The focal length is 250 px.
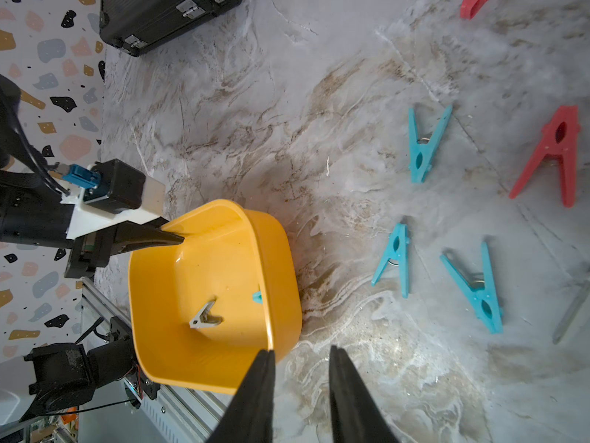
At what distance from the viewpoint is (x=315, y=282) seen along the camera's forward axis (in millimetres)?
258

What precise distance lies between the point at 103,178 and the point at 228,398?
29.4 cm

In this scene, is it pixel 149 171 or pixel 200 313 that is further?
pixel 149 171

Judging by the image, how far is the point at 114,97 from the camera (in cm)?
54.6

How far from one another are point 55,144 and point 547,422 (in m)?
0.89

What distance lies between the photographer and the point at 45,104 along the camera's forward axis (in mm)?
569

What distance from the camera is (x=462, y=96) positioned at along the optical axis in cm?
18.1

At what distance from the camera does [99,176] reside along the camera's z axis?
202mm

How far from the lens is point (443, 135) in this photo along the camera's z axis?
0.19m

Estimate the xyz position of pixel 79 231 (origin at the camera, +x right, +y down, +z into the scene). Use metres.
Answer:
(-0.184, 0.008, 0.218)

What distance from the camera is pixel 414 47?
20.0 cm

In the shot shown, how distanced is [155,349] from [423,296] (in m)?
0.33

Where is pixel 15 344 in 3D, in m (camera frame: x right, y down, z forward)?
(-0.644, 0.264, 0.595)

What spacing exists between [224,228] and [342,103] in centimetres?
19.6

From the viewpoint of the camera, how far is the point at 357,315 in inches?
9.07

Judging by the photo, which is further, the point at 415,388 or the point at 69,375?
the point at 69,375

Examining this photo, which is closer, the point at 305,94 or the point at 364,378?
the point at 364,378

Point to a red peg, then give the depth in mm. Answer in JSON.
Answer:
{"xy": [549, 156], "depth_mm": 150}
